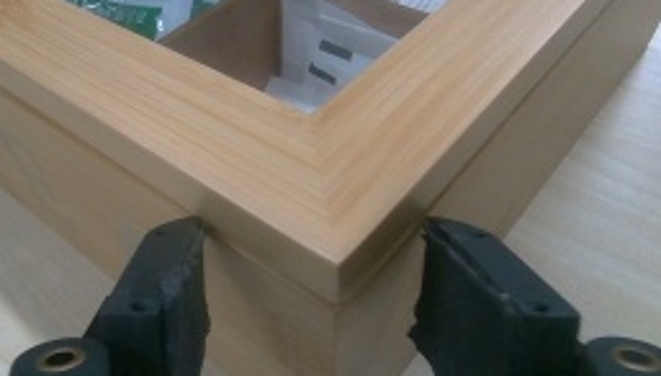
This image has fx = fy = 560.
Looking at this photo, what's the depth of the wooden box at 286,186 in mm? Answer: roughly 79 millimetres
Please report the distance between the lens and the surface at 227,173. Answer in mm. Answer: roughly 82 millimetres
How do the surface at 587,29 and the surface at 6,197 compare, which is closer to the camera? Answer: the surface at 587,29
Compared with the surface at 214,47, is the surface at 137,171 closer to the camera? Answer: yes
What's the depth of the surface at 381,173 in this frame in mm? Answer: roughly 81 millimetres
